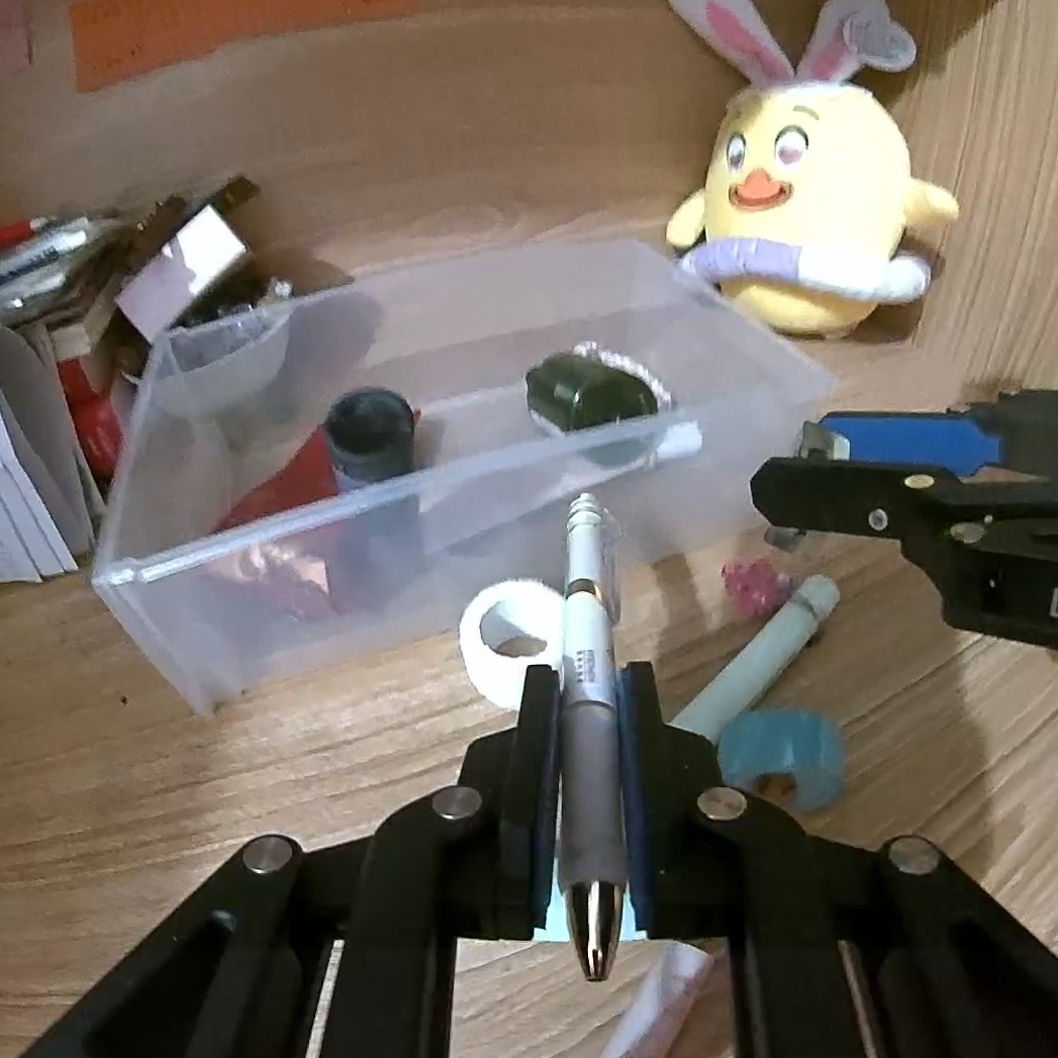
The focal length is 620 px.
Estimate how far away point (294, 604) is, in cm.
17.5
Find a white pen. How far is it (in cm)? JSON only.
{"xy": [589, 724], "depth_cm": 10.9}
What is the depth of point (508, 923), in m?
0.06
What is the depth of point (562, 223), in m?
0.40
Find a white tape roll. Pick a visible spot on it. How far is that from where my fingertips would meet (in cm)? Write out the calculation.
Where the fingertips would meet: at (589, 686), depth ≈ 13.1 cm
White tape roll: at (510, 629), depth ≈ 20.9 cm
Ahead = object depth - fingertip depth = 20.9 - 13.1 = 7.8 cm
Right of the fingertips ≈ -2.7 cm
Down from the fingertips ≈ 0.1 cm
Distance = √(ahead² + right² + down²) = √(7.8² + (-2.7)² + 0.1²) = 8.3 cm
